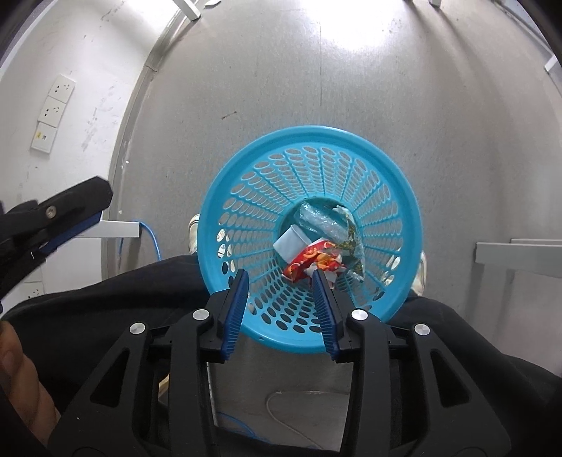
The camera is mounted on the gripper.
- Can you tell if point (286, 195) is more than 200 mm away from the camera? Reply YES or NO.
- YES
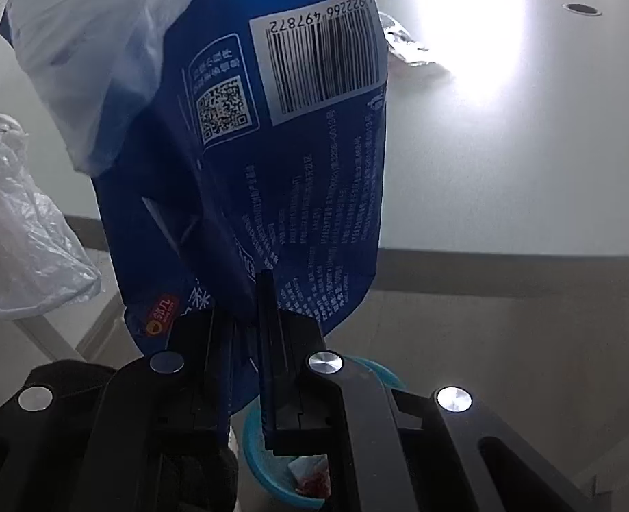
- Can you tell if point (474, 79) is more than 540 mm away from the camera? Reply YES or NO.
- NO
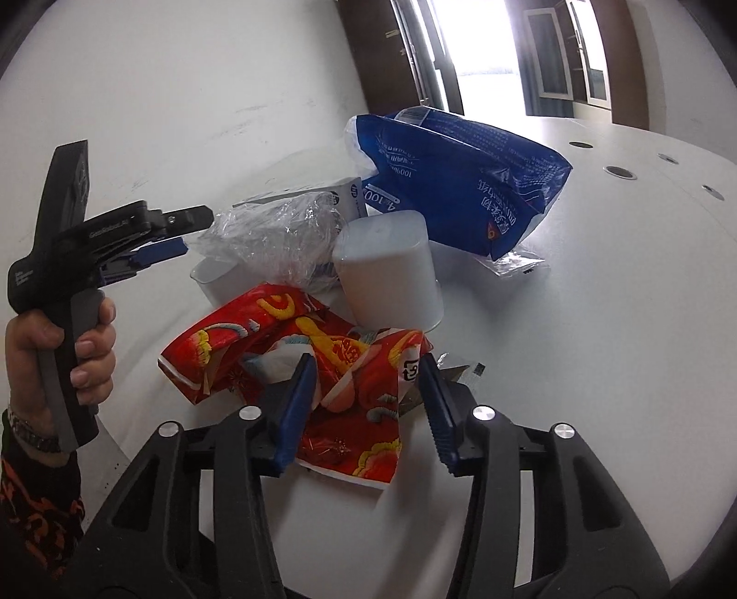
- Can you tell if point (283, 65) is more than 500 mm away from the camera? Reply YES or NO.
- YES
